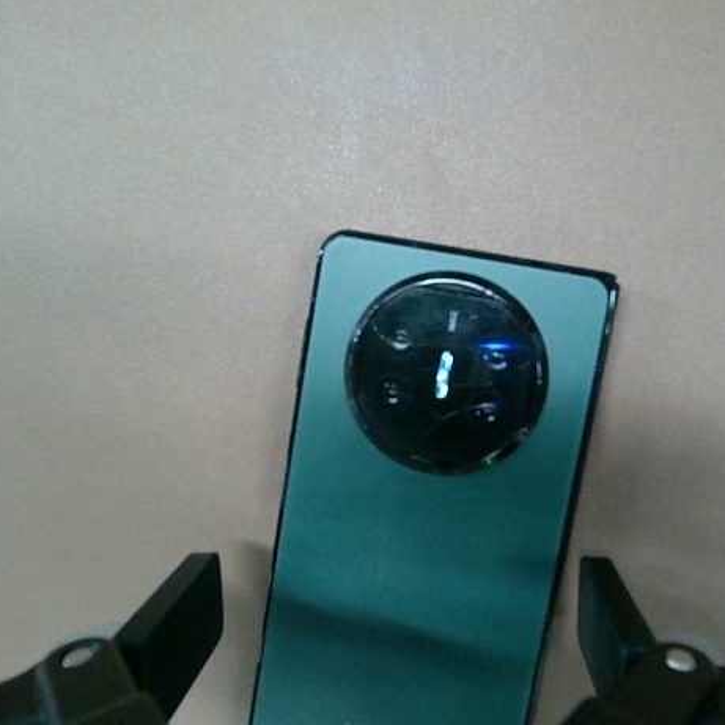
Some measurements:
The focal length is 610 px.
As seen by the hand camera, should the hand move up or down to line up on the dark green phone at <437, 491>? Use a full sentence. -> For the fingers to point right at the dark green phone at <437, 491>, the wrist-cam view says move up.
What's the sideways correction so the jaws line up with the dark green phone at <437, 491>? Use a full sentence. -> Taken left-right from the claw, the dark green phone at <437, 491> is located 0.9 cm to the right.
